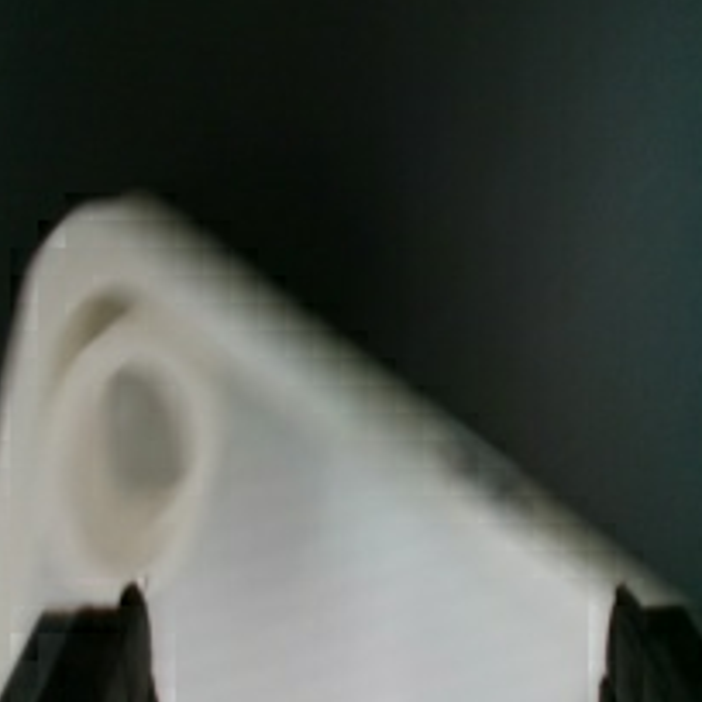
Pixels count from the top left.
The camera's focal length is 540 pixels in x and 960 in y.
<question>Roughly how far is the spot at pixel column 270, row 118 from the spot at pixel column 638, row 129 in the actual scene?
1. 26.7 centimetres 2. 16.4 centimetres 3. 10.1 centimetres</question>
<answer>3.</answer>
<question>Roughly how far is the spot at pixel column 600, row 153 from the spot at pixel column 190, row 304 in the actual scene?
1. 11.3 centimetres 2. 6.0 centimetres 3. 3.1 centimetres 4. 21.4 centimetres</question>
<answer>1.</answer>
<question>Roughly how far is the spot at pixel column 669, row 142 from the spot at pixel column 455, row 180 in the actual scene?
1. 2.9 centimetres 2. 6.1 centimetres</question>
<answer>2.</answer>
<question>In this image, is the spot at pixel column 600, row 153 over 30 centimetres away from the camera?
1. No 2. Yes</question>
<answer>1.</answer>
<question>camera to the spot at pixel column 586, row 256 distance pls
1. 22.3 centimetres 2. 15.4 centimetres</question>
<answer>2.</answer>
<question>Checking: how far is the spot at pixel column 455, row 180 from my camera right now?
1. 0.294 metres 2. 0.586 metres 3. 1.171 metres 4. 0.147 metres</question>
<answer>4.</answer>
